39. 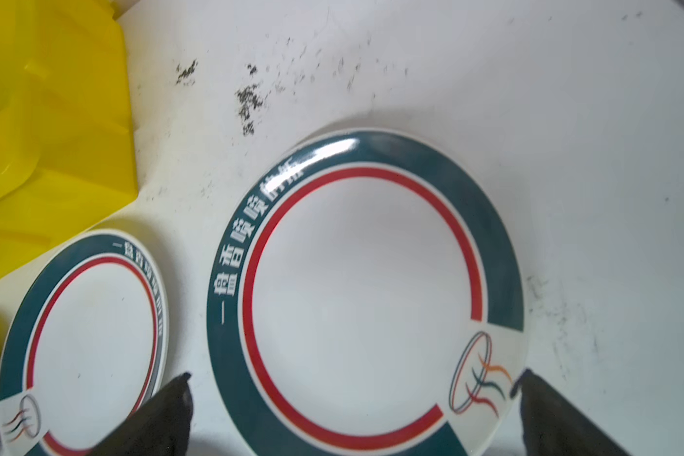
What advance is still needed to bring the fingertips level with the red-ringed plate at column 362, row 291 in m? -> approx. 0.108 m
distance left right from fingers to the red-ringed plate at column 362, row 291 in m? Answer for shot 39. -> 0.005 m to the right
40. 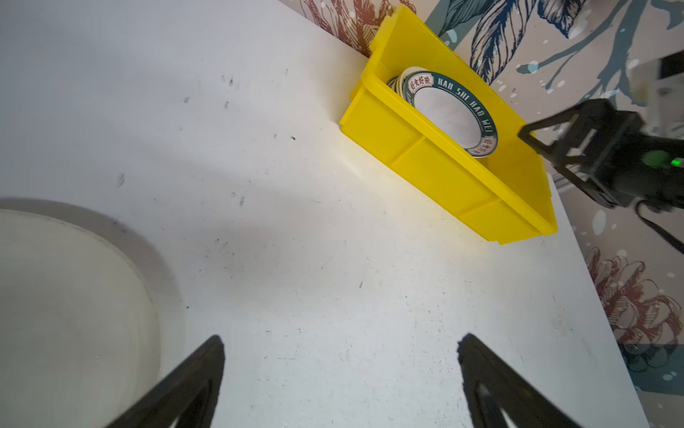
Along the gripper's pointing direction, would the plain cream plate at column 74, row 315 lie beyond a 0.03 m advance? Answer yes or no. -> yes
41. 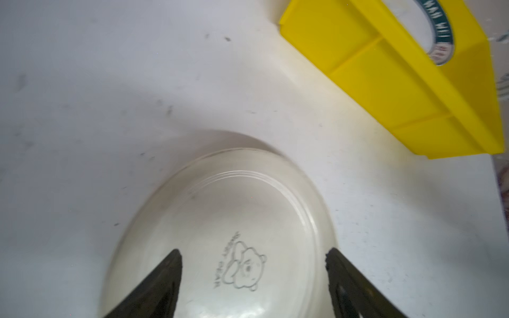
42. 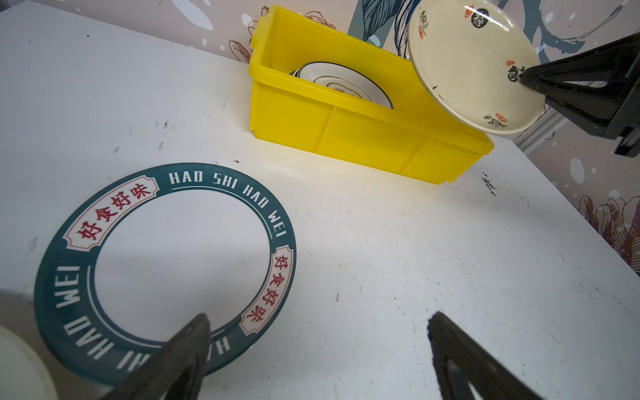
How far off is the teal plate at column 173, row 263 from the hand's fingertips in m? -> approx. 0.156 m
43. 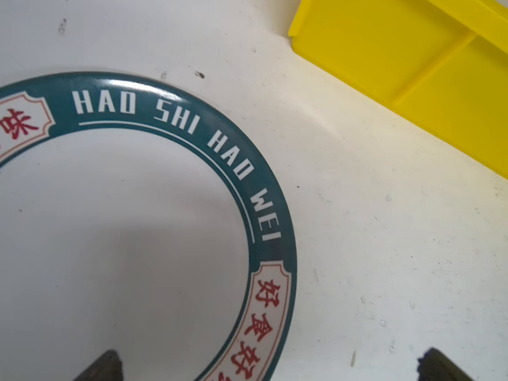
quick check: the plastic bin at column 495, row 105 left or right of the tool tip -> right
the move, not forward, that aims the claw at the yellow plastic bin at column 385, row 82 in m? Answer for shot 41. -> 0.180 m to the right / 0.062 m up
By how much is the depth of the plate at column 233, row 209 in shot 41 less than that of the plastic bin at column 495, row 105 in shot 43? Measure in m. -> 0.045 m
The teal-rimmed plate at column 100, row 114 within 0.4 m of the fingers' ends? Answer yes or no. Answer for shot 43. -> yes
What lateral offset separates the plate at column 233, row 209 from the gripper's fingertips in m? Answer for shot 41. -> 0.017 m to the left
